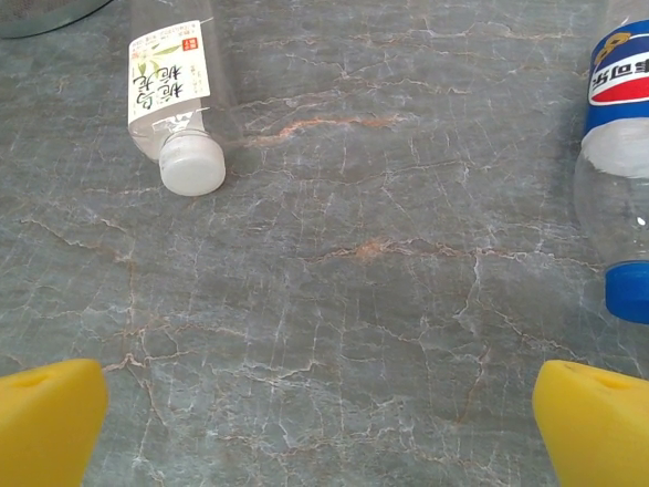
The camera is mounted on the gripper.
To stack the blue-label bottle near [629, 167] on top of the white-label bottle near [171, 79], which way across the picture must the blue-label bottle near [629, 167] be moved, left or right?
left
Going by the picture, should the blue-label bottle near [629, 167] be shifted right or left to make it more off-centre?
right
